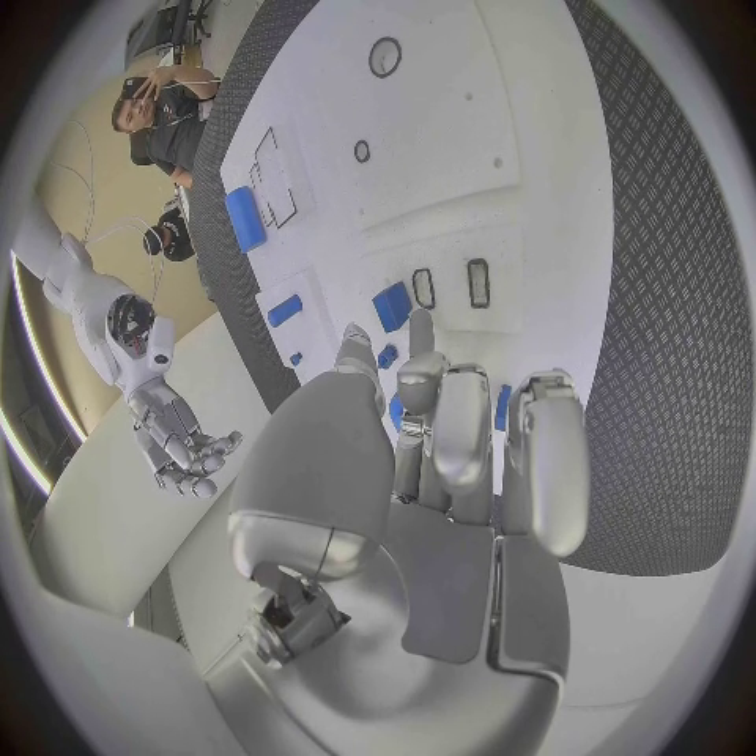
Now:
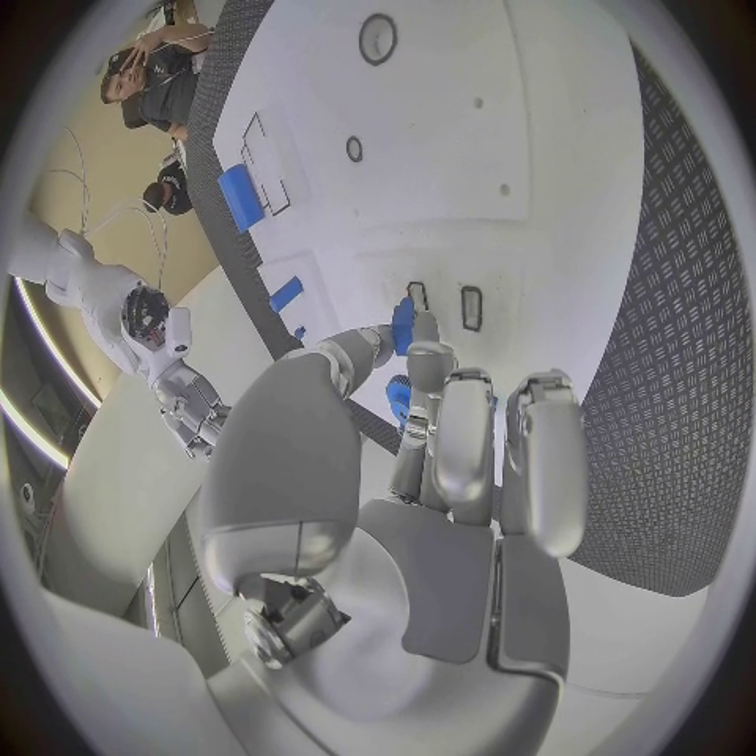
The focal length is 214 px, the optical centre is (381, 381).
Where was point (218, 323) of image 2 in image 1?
[209, 372]
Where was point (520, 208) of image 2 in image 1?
[512, 175]
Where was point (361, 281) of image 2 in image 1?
[364, 284]
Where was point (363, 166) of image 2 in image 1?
[369, 165]
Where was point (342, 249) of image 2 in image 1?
[345, 255]
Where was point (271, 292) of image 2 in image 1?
[267, 314]
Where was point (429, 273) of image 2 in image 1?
[434, 256]
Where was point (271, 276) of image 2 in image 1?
[269, 299]
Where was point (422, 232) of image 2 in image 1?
[426, 218]
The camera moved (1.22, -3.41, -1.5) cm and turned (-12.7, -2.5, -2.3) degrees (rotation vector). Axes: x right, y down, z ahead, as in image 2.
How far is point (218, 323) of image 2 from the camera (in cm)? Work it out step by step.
In image 1: (209, 372)
Lens distortion: too large to triangulate
Depth: about 109.7 cm
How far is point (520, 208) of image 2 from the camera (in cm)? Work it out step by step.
In image 1: (512, 175)
Lens distortion: too large to triangulate
Depth: about 6.7 cm
